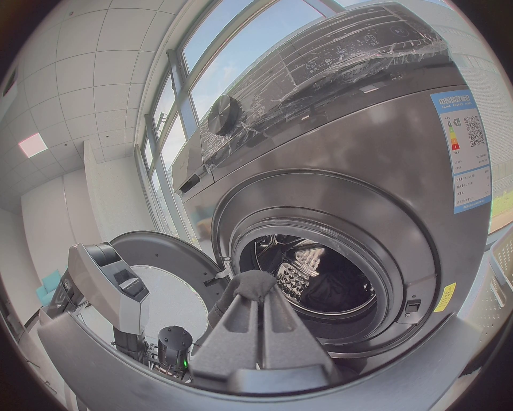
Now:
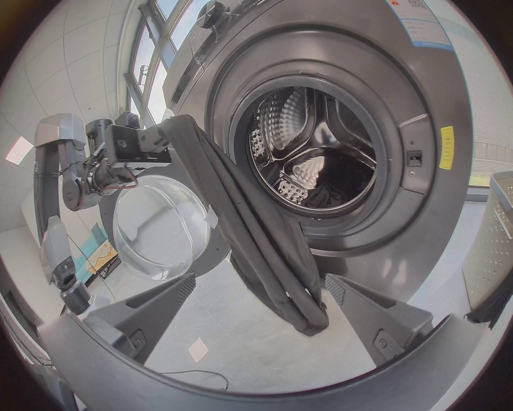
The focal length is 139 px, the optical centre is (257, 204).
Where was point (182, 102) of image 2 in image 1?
[190, 196]
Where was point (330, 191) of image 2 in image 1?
[331, 283]
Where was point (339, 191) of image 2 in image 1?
[340, 283]
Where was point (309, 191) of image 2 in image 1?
[310, 279]
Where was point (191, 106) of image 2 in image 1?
[199, 204]
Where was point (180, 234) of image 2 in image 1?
[178, 322]
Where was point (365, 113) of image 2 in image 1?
[377, 275]
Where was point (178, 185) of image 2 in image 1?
[180, 282]
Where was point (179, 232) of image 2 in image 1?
[176, 320]
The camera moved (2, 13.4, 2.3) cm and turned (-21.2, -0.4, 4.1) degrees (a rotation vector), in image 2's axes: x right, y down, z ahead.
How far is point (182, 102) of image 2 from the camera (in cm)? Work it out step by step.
Match in image 1: (190, 196)
Lens distortion: too large to triangulate
Estimated depth ≈ 27.9 cm
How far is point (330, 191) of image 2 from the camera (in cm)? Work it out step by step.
Match in image 1: (331, 283)
Lens distortion: too large to triangulate
Estimated depth ≈ 44.7 cm
